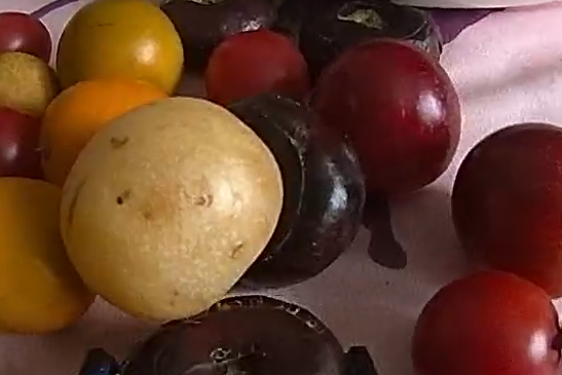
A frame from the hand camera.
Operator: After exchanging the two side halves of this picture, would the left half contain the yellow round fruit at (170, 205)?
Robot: no
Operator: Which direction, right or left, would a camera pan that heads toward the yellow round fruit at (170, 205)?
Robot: left
